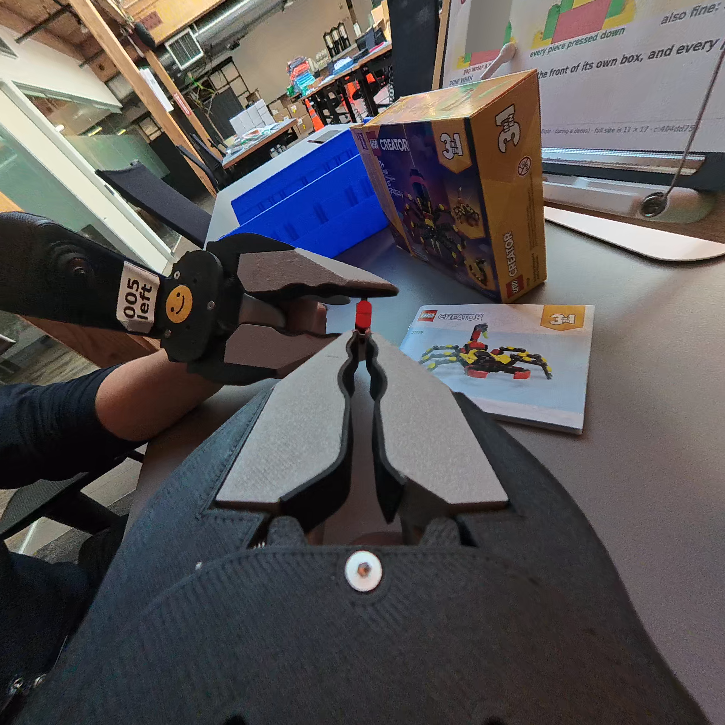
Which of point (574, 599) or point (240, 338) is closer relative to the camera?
point (574, 599)

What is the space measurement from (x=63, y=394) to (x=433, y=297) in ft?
1.337

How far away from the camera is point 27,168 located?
10.785 ft

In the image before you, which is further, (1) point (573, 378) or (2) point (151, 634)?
(1) point (573, 378)

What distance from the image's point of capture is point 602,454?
160 millimetres

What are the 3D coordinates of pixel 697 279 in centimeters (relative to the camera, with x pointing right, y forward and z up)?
(22.0, 20.0, 5.4)

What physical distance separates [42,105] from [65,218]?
2113 millimetres

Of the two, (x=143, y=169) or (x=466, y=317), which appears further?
(x=143, y=169)

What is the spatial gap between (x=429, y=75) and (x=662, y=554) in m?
1.568

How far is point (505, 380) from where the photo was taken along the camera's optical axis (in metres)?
0.208

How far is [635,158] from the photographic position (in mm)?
174

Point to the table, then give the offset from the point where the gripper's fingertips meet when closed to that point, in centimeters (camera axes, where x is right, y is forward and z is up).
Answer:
[647, 392], offset (15.9, 1.7, -3.1)

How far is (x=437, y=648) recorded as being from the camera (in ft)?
0.138

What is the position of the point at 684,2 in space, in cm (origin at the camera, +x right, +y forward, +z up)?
(15.7, 14.9, 17.6)

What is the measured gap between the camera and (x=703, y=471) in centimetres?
14.0

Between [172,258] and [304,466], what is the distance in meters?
6.031

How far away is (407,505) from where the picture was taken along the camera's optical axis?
70 mm

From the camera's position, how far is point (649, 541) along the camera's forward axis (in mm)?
132
